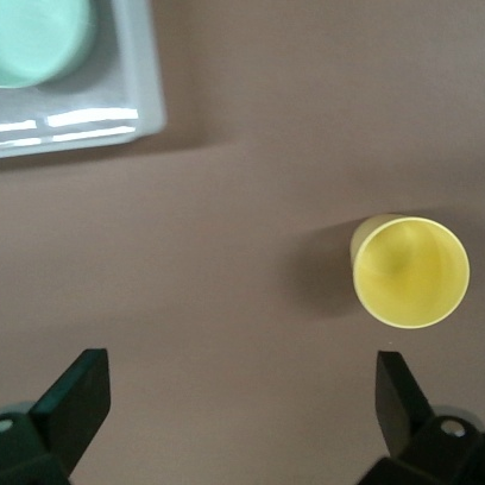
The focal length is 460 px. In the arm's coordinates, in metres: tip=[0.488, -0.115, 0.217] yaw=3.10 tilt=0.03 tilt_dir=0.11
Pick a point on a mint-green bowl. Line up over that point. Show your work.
Mint-green bowl: at (4, 8)
Where the gripper would land: (266, 254)
Error right in the image ~ -0.208 m
Error up in the image ~ 0.207 m
Image right, in the arm's axes = (cos(yaw), sin(yaw)) = (cos(3.10), sin(3.10)) = (-0.999, 0.042)
Image up, in the arm's axes = (-sin(yaw), cos(yaw)) = (-0.042, -0.999)
Move = error right * image right + error up * image up = -0.208 * (-0.999, 0.042) + 0.207 * (-0.042, -0.999) = (0.199, -0.216) m
New position = tip + move = (0.488, -0.115) + (0.199, -0.216) = (0.687, -0.331) m
Distance to move = sqrt(0.199**2 + (-0.216)**2) = 0.294 m
Already lined up (within 0.02 m)? 0.294 >= 0.02, so no
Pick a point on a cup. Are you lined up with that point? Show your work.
Cup: at (411, 270)
Where the gripper would land: (266, 254)
Error right in the image ~ 0.118 m
Error up in the image ~ -0.012 m
Image right, in the arm's axes = (cos(yaw), sin(yaw)) = (cos(3.10), sin(3.10)) = (-0.999, 0.042)
Image up, in the arm's axes = (-sin(yaw), cos(yaw)) = (-0.042, -0.999)
Move = error right * image right + error up * image up = 0.118 * (-0.999, 0.042) + (-0.012) * (-0.042, -0.999) = (-0.117, 0.017) m
New position = tip + move = (0.488, -0.115) + (-0.117, 0.017) = (0.371, -0.098) m
Distance to move = sqrt((-0.117)**2 + 0.017**2) = 0.118 m
Lined up (within 0.02 m)? 0.118 >= 0.02, so no
